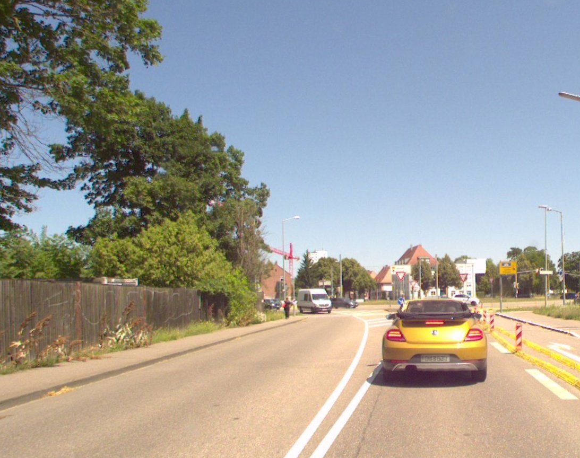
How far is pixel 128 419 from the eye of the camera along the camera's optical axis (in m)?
7.43

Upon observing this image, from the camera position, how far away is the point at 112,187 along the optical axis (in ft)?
121

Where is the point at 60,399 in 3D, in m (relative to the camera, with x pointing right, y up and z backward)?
(-3.73, -2.93, -9.82)

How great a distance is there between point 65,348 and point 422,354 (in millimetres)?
10964

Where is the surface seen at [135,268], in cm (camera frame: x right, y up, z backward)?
(-802, -232, -3171)

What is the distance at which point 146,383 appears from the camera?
10.9 meters

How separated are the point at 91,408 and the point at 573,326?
18186 millimetres

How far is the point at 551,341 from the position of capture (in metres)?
14.4

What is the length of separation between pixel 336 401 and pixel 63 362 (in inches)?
382

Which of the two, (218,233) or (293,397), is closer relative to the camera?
(293,397)

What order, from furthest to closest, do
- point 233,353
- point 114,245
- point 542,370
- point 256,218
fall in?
point 256,218 → point 114,245 → point 233,353 → point 542,370

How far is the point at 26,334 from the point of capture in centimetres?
1417

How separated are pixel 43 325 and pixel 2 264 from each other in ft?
85.0

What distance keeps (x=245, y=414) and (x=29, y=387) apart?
17.4 feet

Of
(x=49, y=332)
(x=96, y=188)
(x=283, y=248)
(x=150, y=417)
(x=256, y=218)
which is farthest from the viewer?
(x=283, y=248)

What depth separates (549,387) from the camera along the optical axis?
283 inches

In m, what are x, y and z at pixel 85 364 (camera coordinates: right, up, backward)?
(-4.74, -3.34, -13.99)

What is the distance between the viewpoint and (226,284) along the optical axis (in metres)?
29.3

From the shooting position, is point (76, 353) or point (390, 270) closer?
point (76, 353)

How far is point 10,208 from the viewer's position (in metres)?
23.4

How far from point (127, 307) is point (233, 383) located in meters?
9.14

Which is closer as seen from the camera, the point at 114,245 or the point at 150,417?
the point at 150,417

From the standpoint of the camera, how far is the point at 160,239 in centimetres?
3130
